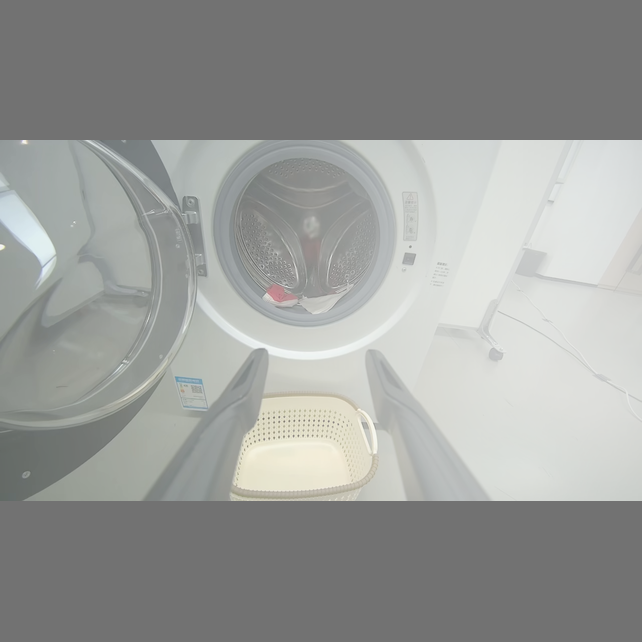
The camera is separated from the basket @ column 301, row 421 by 59.0 cm.
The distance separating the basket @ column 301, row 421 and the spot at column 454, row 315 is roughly 96.0 cm.
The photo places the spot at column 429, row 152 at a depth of 35.3 cm.
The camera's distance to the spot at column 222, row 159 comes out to 37.2 cm.
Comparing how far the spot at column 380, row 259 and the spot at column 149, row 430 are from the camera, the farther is the spot at column 149, row 430.
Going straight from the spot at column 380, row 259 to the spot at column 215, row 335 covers 37.0 cm.
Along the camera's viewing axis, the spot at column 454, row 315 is 118.1 cm out.
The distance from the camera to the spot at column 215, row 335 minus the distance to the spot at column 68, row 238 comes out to 29.5 cm.
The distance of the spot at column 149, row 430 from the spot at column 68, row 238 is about 47.2 cm.
